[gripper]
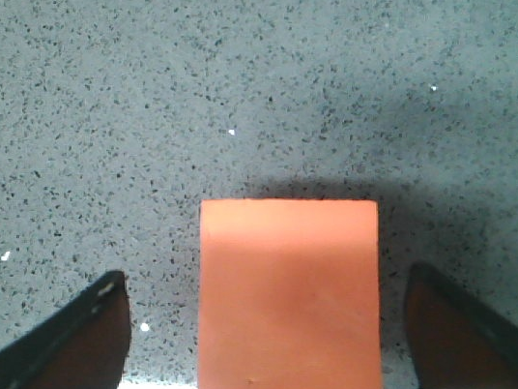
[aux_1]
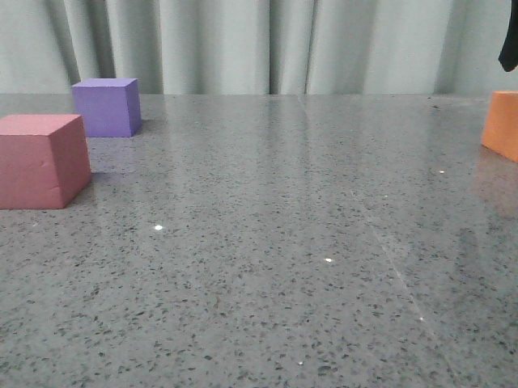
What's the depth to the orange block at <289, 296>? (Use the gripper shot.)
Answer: 6.1 inches.
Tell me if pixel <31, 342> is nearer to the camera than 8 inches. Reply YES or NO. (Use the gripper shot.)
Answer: YES.
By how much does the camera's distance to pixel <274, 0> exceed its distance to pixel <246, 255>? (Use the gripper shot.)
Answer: 3.2 inches.
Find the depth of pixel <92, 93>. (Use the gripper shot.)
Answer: 9.2 inches.
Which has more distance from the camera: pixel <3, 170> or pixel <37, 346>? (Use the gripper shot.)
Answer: Pixel <3, 170>.
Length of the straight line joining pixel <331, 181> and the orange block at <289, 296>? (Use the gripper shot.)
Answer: 3.2 inches.
